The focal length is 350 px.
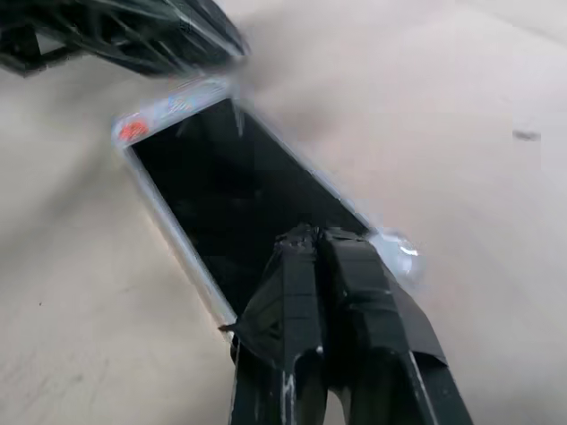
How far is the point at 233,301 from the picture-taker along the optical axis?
0.358 feet

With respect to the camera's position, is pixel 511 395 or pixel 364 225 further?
pixel 364 225

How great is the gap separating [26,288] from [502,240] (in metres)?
0.158

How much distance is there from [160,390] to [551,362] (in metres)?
0.104

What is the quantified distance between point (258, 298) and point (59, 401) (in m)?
0.074

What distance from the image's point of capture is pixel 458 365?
0.093 meters

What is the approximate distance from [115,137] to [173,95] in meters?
0.033

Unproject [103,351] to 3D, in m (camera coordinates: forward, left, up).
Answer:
(0.104, 0.054, -0.042)

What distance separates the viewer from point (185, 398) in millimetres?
95

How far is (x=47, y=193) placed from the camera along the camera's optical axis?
0.140 metres

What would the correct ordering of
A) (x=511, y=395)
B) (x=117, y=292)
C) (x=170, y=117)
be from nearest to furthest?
(x=511, y=395) < (x=117, y=292) < (x=170, y=117)

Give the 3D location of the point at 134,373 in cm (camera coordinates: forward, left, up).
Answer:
(10.0, 4.3, -4.6)

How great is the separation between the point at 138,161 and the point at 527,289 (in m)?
0.143

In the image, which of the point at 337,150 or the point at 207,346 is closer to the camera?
the point at 207,346

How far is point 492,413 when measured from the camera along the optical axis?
0.283 ft

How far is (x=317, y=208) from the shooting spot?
4.96 inches

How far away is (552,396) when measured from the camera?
3.43 inches

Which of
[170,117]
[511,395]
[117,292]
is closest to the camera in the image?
[511,395]

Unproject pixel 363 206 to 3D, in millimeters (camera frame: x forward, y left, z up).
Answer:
(122, -27, 2)

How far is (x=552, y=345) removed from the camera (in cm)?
9.4

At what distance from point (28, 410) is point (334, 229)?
9.8 cm

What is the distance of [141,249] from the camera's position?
12.3 centimetres

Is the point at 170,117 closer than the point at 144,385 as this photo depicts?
No
